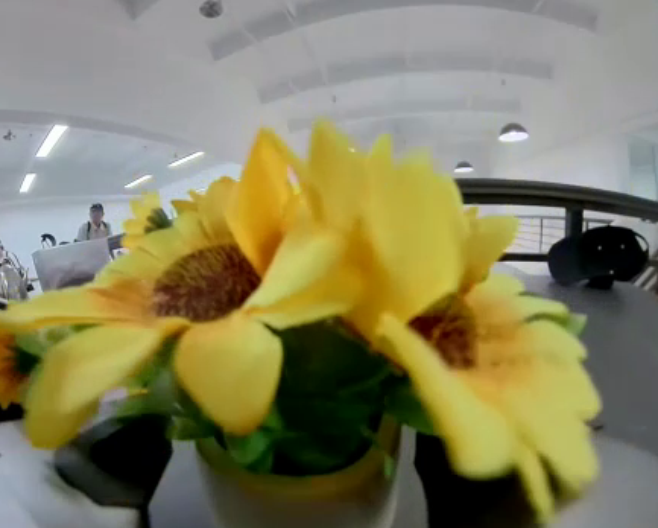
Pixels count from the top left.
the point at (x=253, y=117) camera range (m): 3.98
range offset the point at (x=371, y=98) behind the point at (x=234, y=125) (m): 0.91
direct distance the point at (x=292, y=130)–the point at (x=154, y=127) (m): 4.01
